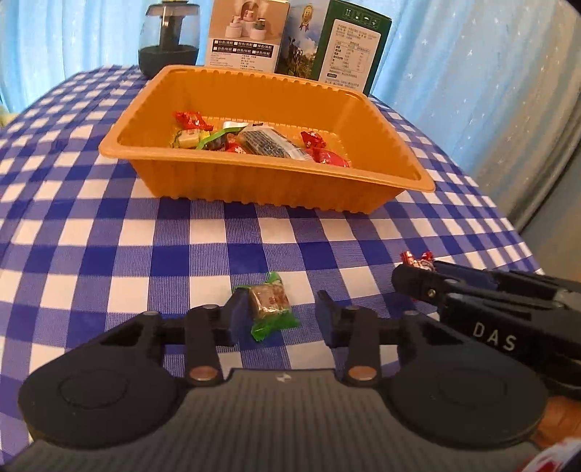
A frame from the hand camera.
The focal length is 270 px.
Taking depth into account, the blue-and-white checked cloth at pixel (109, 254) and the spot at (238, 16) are 43 cm apart.
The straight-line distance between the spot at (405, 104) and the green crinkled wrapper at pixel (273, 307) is 84 cm.
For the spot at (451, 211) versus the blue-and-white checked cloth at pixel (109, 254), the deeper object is the spot at (451, 211).
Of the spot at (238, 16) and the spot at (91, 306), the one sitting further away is the spot at (238, 16).
